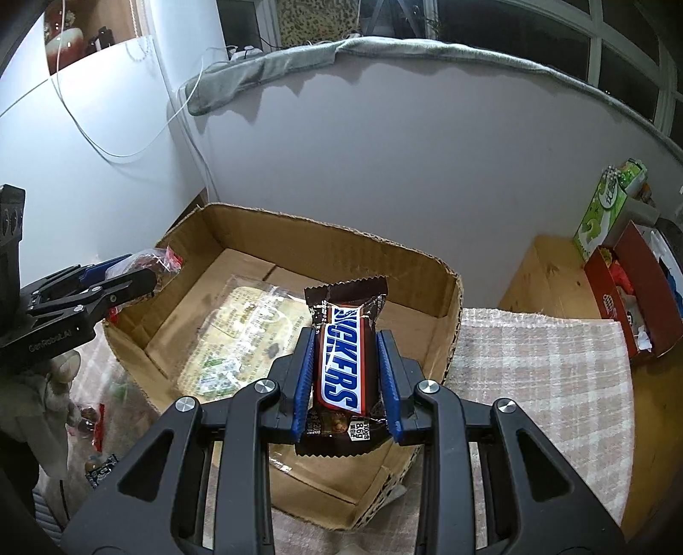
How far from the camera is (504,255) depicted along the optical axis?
0.658 meters

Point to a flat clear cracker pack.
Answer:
[243,333]

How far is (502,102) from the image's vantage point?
0.370 metres

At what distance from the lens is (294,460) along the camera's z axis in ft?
0.452

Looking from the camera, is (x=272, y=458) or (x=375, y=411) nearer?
(x=375, y=411)

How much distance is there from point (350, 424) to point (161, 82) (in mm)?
780

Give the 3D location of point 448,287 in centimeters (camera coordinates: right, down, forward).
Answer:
(7.1, 1.2, 16.8)

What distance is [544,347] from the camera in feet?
0.549

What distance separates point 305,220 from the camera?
0.203 m

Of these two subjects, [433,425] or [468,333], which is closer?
[433,425]

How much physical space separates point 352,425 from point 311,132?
570mm

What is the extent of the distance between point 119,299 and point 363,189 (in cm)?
56.4

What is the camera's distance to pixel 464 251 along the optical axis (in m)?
0.683

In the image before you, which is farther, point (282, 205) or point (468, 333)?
point (282, 205)

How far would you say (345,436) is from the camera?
3.41 inches

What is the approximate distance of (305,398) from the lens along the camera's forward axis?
8.0 centimetres

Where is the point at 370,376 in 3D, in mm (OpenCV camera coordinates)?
(11, 43, 99)

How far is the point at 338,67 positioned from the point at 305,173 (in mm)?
274
